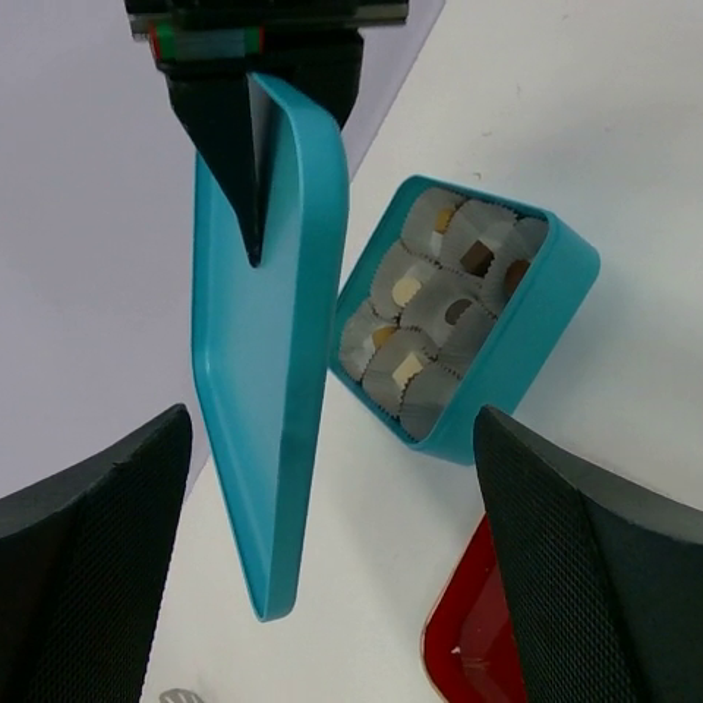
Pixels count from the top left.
**Is the teal rounded-square plastic box seen at [542, 315] leftwards compared to the claw?**
no

**How far forward must the end effector still travel before its fingertips draw level with the flat teal plastic lid seen at [264, 382], in m?**
0.059 metres

**Is the grey-white crinkled paper cups seen at [421, 385] to the gripper's left or to its right?**
right

**How much distance separates the camera from the teal rounded-square plastic box seen at [542, 315], in m?**
0.379 metres

**Forward gap along the gripper's pointing direction between gripper tips and the grey-white crinkled paper cups seen at [421, 385], in m?**
0.187 metres

**Check whether the flat teal plastic lid seen at [264, 382] lies right of the TCP.**
no

